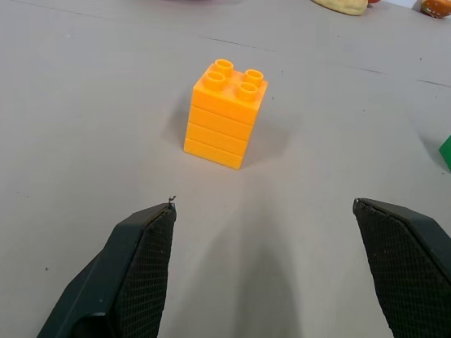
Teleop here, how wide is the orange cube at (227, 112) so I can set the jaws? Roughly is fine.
The orange cube at (227, 112) is approximately 3 centimeters in width.

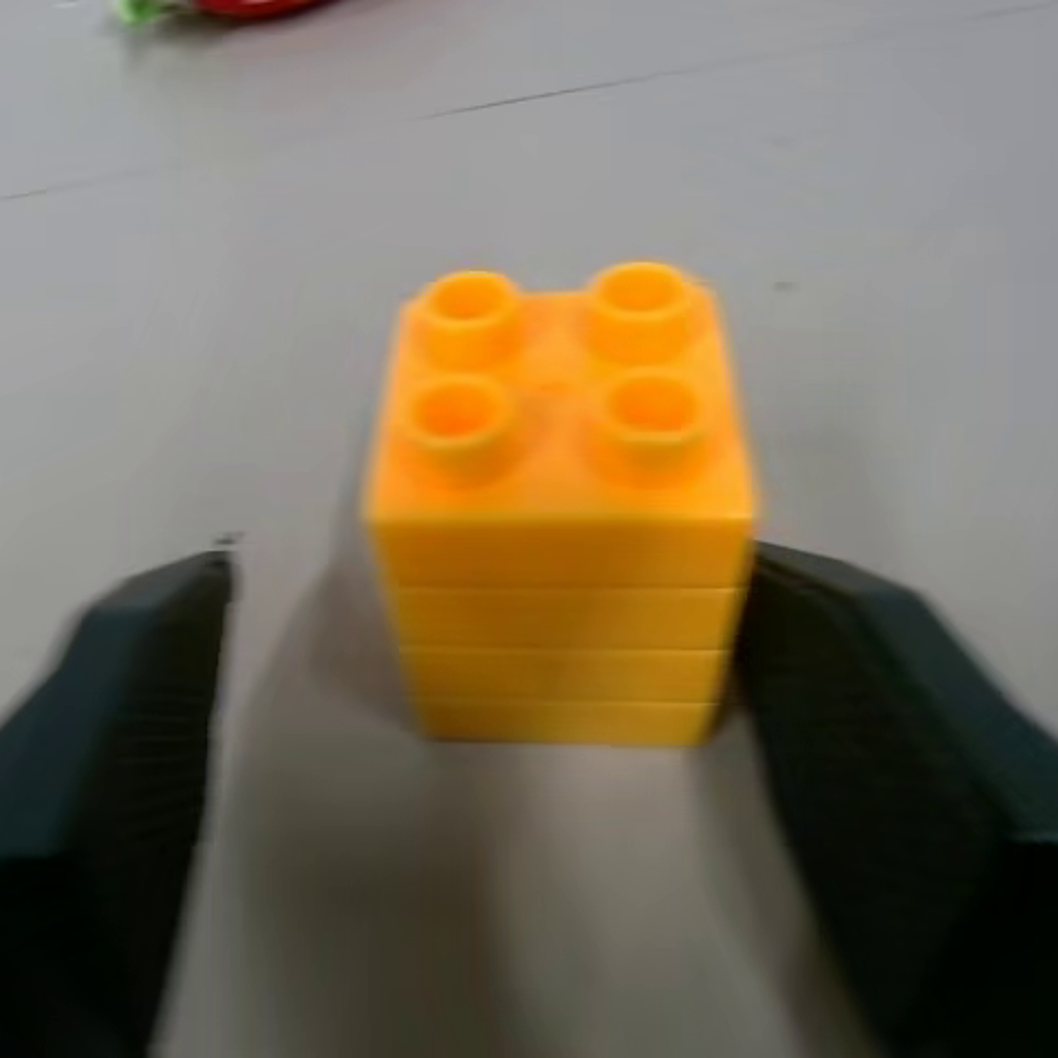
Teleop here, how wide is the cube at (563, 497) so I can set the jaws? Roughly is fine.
The cube at (563, 497) is approximately 3 centimeters in width.

